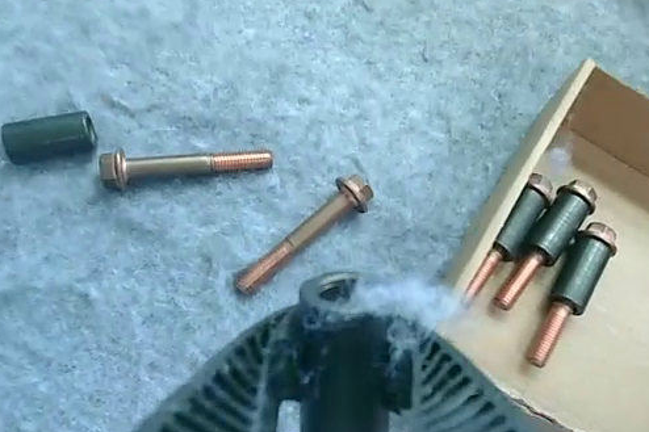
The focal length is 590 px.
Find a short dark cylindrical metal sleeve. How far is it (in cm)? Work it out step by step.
Pixel: (63, 134)
Opposite edges: (45, 117), (52, 156)
Size in the image = √((52 − 45)² + (156 − 117)²) = 40 px
True size ≈ 1.7 cm
Depth = focal length × true size / size in the image = 590 × 1.7 / 40 = 25.1 cm
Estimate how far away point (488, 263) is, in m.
0.275
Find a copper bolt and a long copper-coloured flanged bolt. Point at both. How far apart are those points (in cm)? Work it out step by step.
Copper bolt: pixel (548, 335), depth ≈ 27.0 cm
Long copper-coloured flanged bolt: pixel (355, 193), depth ≈ 27.2 cm
Offset across the image ≈ 10.9 cm
Depth offset = 27.2 − 27.0 = 0.2 cm
Straight-line distance = √(offset across the image² + depth offset²) = √(10.9² + 0.2²) = 10.9 cm
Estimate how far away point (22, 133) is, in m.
0.255
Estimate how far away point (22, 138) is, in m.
0.254
